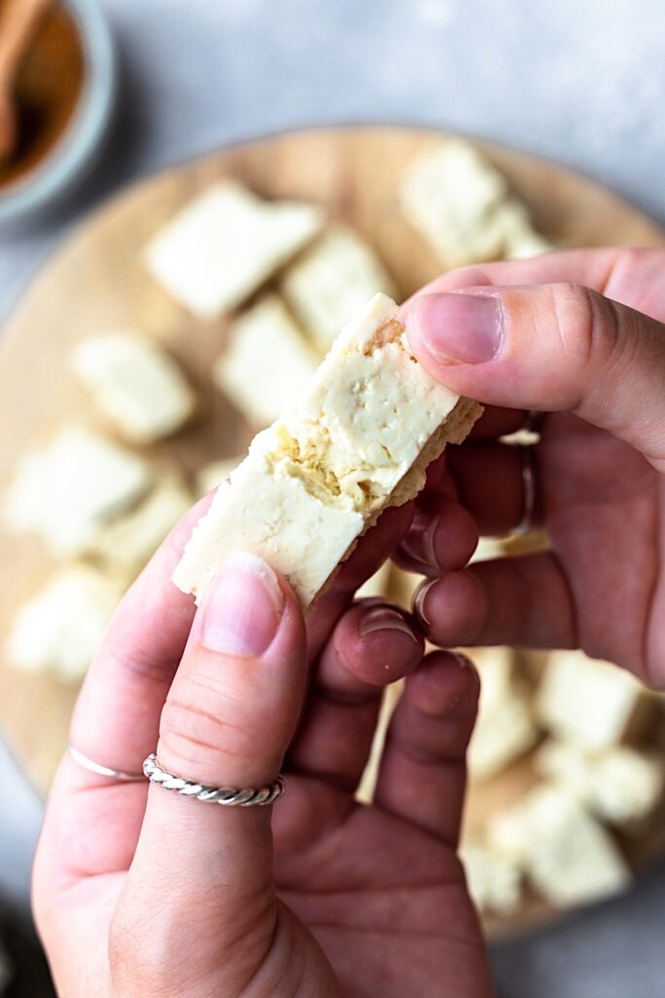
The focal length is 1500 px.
Input: Teleop here, how wide is the held tofu piece @ (332, 459) so I can set the jaws? Tell me briefly.
Output: About 2.0 centimeters across.
Input: How much is the distance from the held tofu piece @ (332, 459) to the silver ring @ (213, 791)? Tell me briefly.
Output: About 5.2 centimeters apart.
Input: How long is the silver ring @ (213, 791) please? Tell me briefly.
Output: About 2.0 centimeters.
